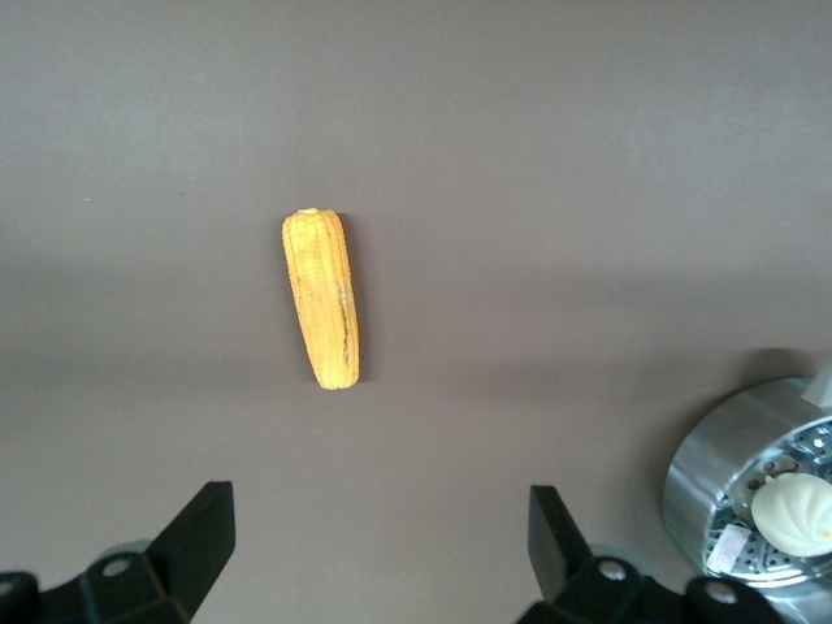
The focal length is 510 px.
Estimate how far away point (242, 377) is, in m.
0.473
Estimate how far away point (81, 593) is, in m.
0.100
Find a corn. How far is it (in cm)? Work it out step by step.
Location: (313, 233)
Edge pixels: (308, 210), (341, 387)
Span in pixels = sqrt((341 - 308)^2 + (387 - 210)^2) = 180 px
Real span ≈ 15.2 cm
Distance from the camera = focal length * real span / span in pixels = 510 * 15.2 / 180 = 43.1 cm
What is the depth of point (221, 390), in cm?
47.6
